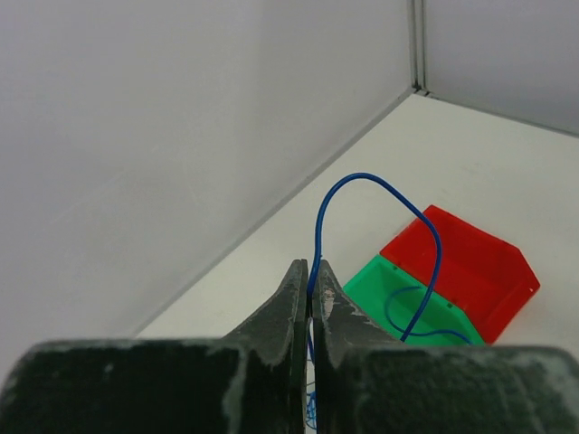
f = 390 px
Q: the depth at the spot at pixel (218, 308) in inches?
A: 26.0 in.
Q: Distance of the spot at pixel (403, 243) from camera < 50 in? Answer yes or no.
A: Yes.
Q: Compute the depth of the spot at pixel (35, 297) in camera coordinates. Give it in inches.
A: 21.9 in.
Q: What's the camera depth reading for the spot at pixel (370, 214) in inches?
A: 27.8 in.
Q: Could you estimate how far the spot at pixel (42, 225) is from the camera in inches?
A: 20.6 in.
